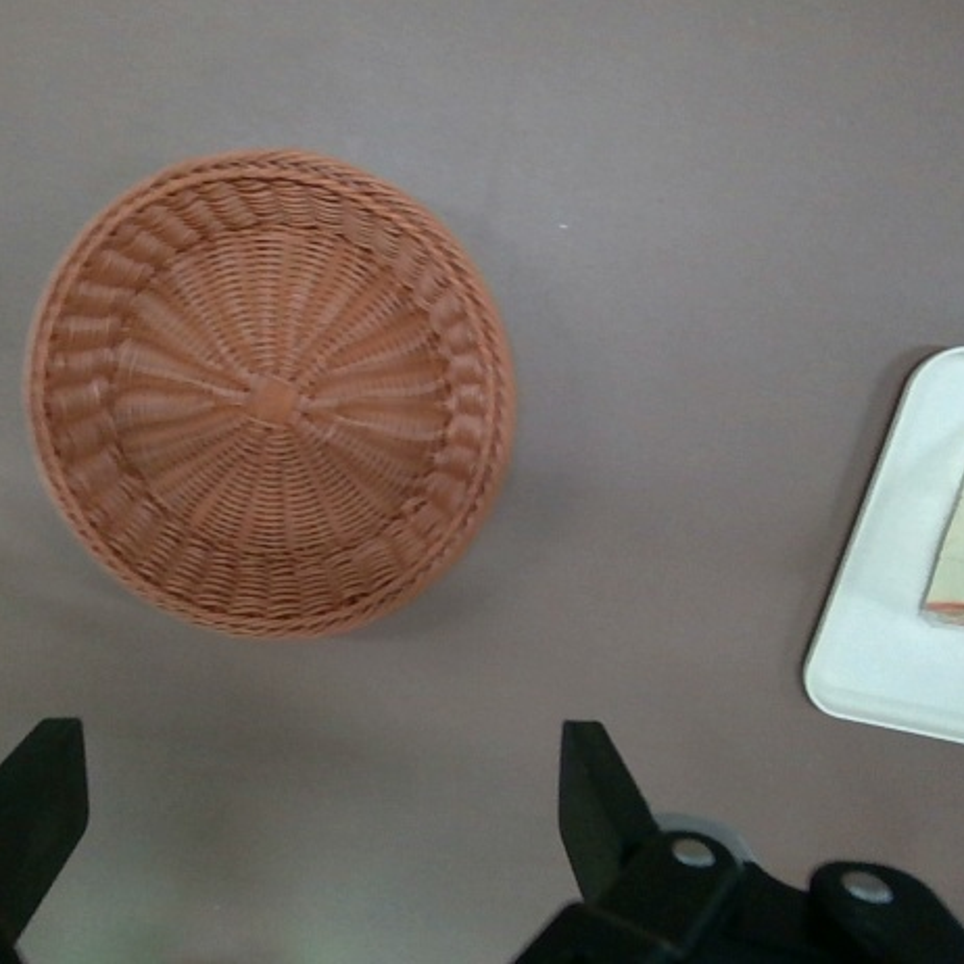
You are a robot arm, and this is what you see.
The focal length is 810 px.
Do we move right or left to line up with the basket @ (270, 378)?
Left
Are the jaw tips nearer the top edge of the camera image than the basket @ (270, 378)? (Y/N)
N
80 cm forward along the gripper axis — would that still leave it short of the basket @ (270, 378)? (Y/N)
N
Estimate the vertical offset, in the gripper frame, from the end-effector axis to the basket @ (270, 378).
Up: 5.3 cm
